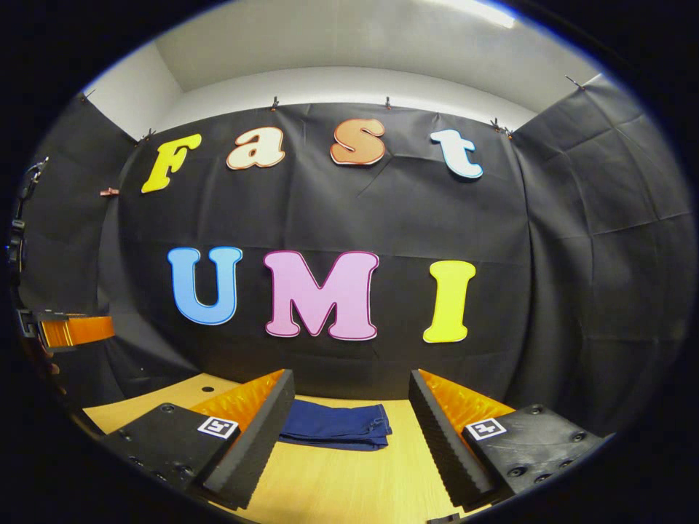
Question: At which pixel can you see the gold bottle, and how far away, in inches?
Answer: I can't answer that: there isn't a gold bottle in the photo.

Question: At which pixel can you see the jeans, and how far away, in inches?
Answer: x=333, y=427, 19 in

